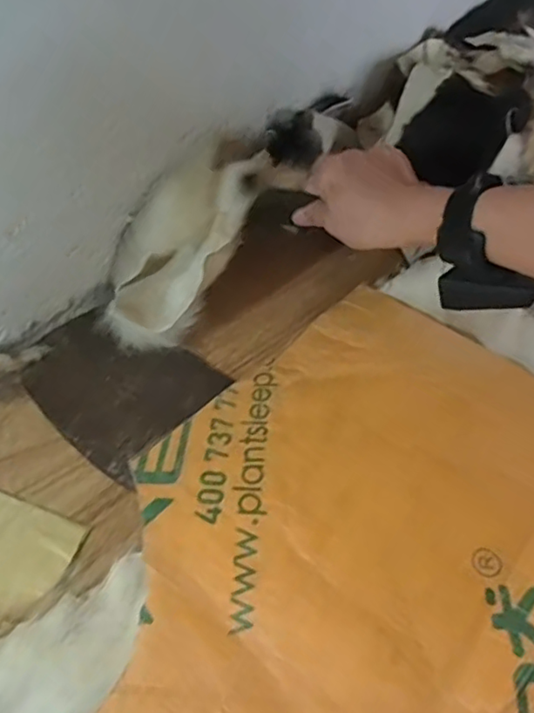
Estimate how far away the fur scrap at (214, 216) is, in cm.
55.9
